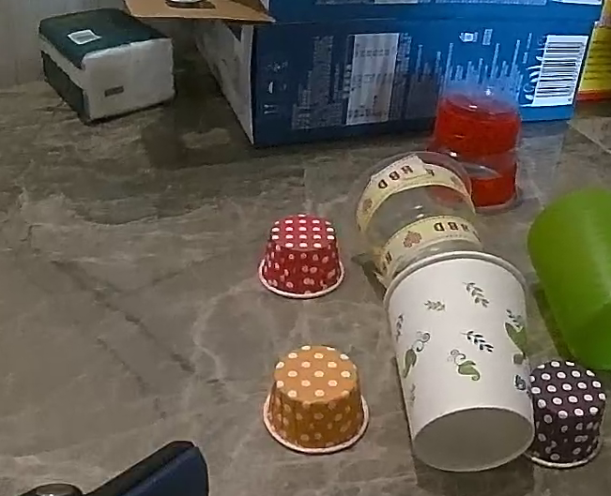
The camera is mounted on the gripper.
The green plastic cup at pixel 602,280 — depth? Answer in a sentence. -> The picture puts the green plastic cup at pixel 602,280 at a depth of 13.0 inches.
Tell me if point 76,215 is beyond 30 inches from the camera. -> nope
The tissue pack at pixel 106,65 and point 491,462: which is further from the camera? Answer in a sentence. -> Of the tissue pack at pixel 106,65 and point 491,462, the one with the larger depth is the tissue pack at pixel 106,65.
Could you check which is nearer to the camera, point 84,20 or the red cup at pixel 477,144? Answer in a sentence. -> Looking at point 84,20 and the red cup at pixel 477,144, the camera sits closer to the red cup at pixel 477,144.
